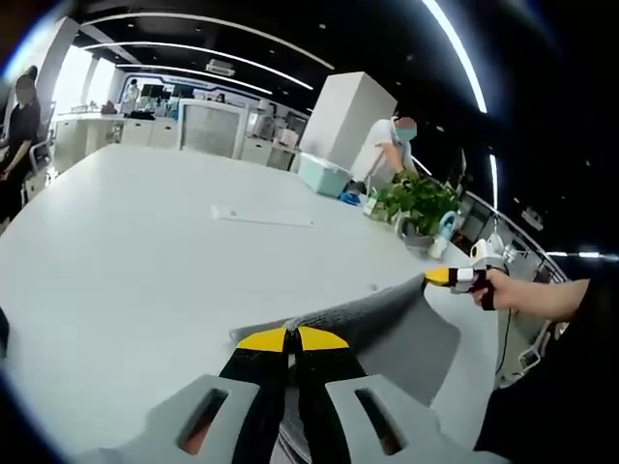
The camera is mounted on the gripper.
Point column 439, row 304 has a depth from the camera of 15.2 inches.
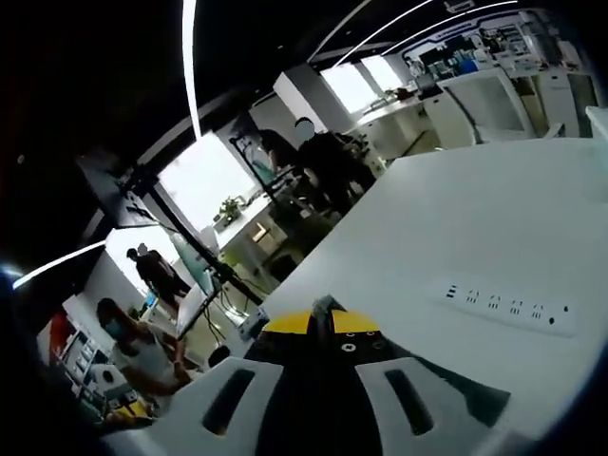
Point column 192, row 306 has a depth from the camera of 25.3 inches.
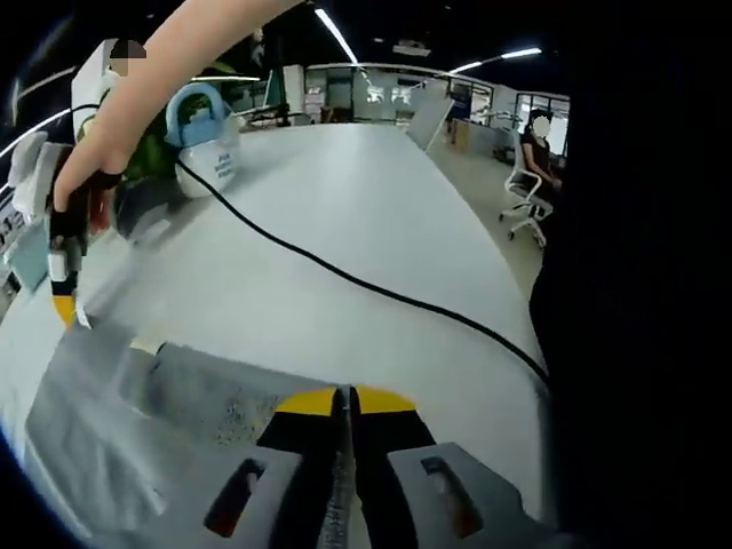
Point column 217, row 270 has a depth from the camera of 7.8 inches.
